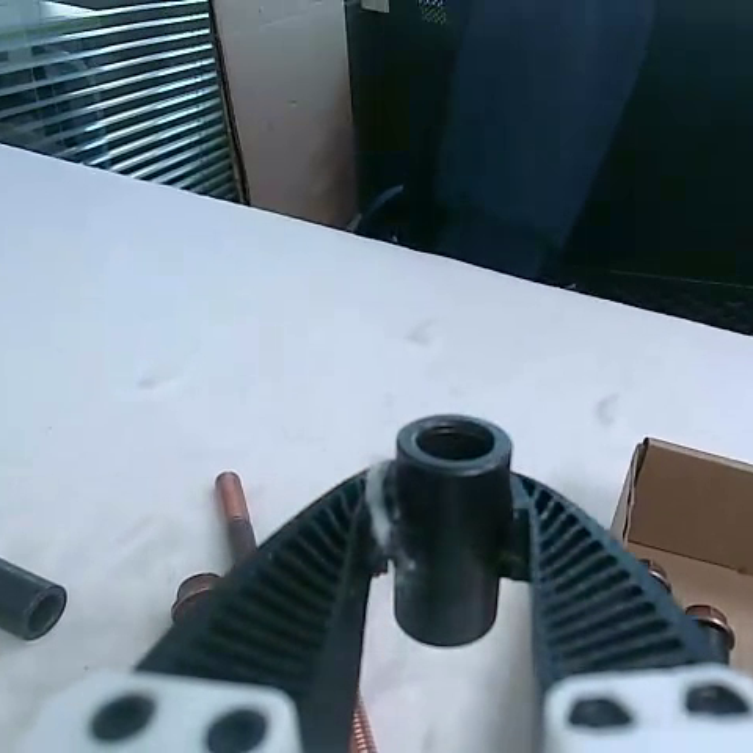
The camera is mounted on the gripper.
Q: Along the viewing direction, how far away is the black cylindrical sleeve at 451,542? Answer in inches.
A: 4.5
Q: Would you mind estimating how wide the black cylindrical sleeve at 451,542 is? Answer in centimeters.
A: 1.9
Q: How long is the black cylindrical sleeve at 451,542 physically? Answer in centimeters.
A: 4.0
